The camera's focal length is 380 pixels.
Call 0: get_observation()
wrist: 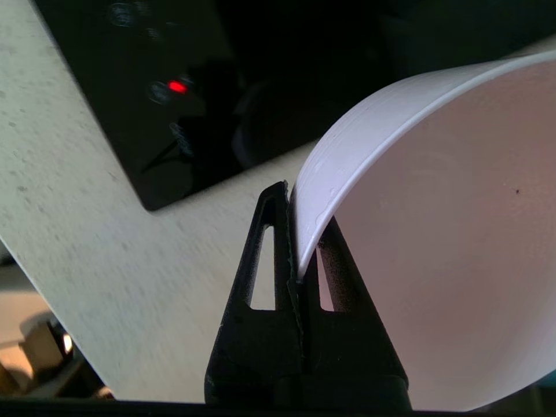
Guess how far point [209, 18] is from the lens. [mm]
234 mm
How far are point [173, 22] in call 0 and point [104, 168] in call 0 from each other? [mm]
105 mm
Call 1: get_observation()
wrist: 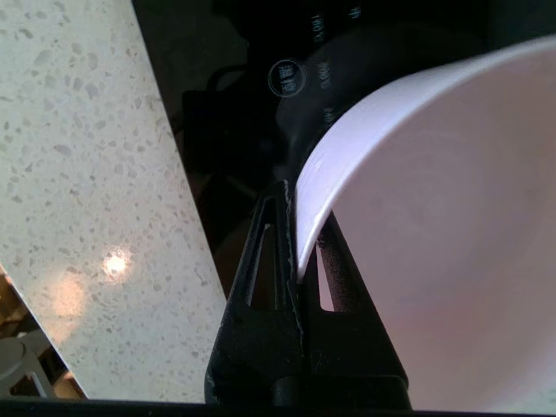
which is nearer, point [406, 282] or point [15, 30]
point [15, 30]
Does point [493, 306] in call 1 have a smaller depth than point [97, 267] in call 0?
yes
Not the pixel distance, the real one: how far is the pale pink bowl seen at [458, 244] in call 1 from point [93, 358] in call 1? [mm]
200 mm
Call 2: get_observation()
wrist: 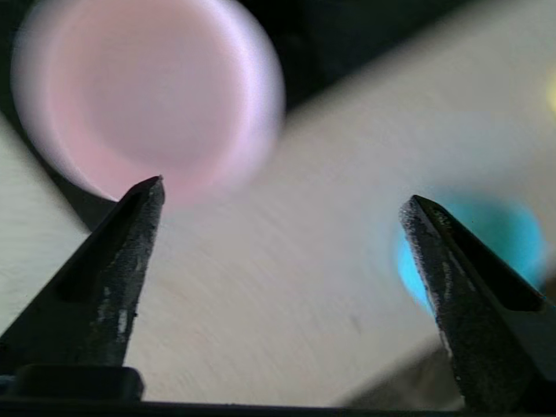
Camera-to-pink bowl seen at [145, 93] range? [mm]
241 mm
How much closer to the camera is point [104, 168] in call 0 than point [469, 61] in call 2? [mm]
69 mm
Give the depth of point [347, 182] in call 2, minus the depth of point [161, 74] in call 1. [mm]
179 mm
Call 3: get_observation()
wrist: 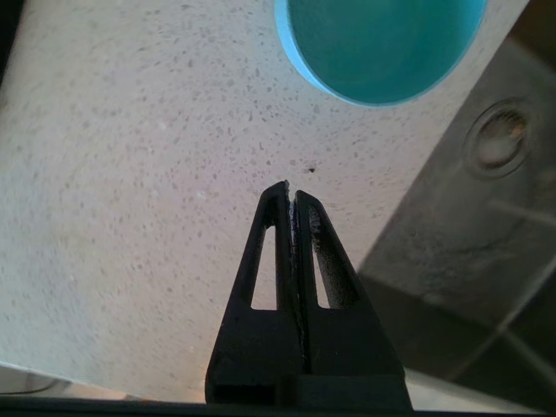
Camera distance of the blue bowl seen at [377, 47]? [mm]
263 mm
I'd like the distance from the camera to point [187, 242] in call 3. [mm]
283 mm
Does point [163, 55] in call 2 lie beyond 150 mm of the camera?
yes
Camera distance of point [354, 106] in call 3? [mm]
280 mm
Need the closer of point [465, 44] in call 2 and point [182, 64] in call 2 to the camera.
point [182, 64] in call 2
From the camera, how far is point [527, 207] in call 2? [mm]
385 mm
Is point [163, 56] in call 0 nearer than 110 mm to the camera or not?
no
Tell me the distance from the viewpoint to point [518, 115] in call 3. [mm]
563 mm
